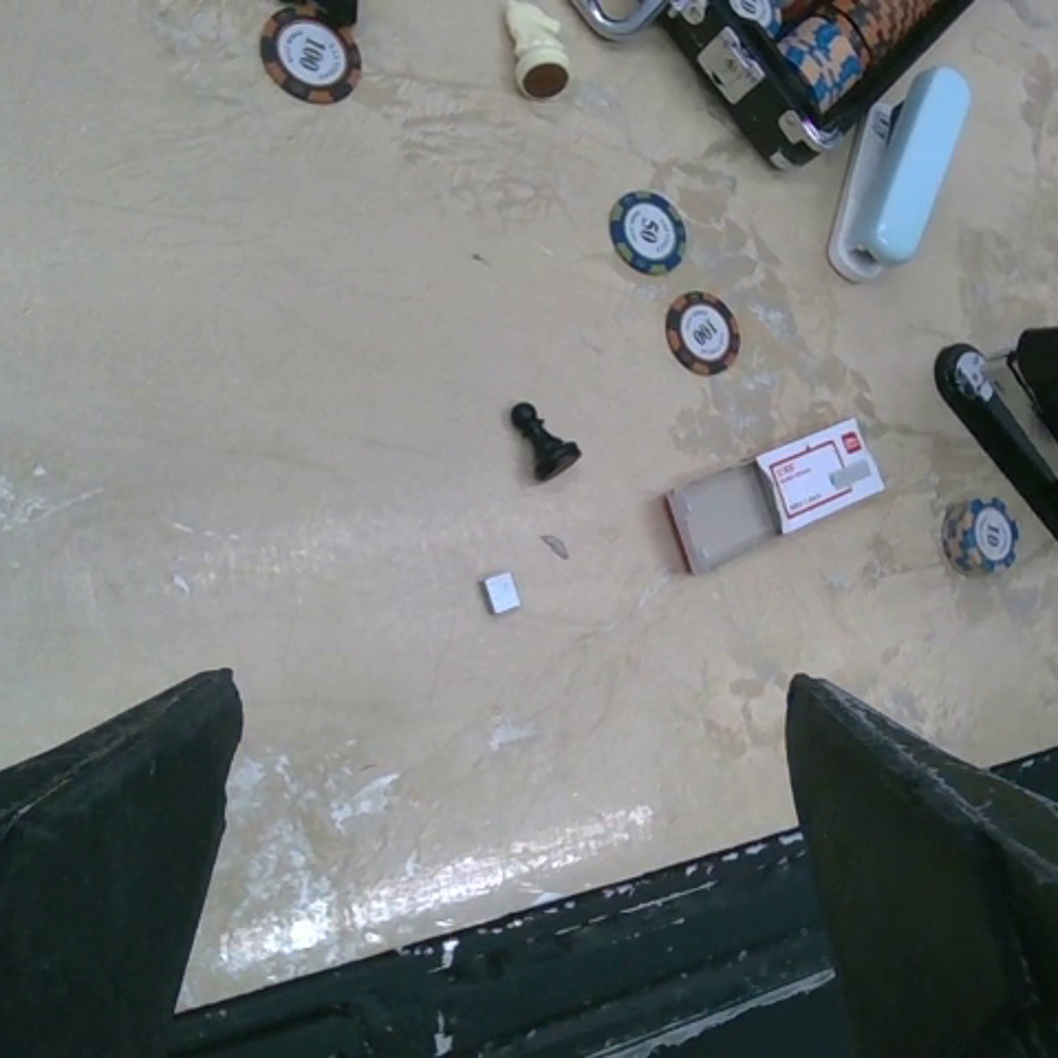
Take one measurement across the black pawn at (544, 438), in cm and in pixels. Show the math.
Physical size ≈ 3.2 cm
Edges: (527, 403), (561, 471)
Size in the image = √((561 − 527)² + (471 − 403)²) = 76 px
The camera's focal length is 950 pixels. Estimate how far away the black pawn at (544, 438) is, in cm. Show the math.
Depth = focal length × physical size / size in the image = 950 × 3.2 / 76 = 40.0 cm
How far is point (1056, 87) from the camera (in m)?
0.593
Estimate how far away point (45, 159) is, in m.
0.328
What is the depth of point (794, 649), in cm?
44.4
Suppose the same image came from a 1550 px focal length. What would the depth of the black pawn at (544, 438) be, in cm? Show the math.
Depth = focal length × physical size / size in the image = 1550 × 3.2 / 76 = 65.3 cm
